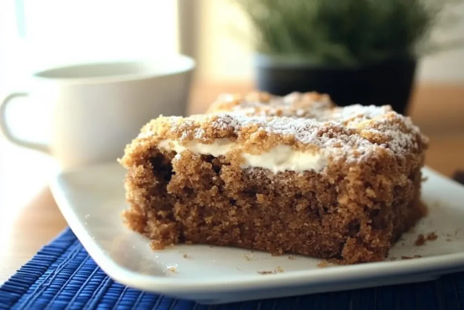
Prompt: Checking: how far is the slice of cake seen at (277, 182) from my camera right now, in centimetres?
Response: About 21.3 centimetres.

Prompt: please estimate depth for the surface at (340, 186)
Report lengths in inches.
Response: About 8.1 inches.

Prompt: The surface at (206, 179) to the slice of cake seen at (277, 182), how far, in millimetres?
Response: About 22 millimetres.

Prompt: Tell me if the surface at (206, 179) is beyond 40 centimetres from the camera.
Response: No.

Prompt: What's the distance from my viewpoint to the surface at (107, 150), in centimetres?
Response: About 27.3 centimetres.

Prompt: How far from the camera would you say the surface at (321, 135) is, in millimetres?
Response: About 213 millimetres.

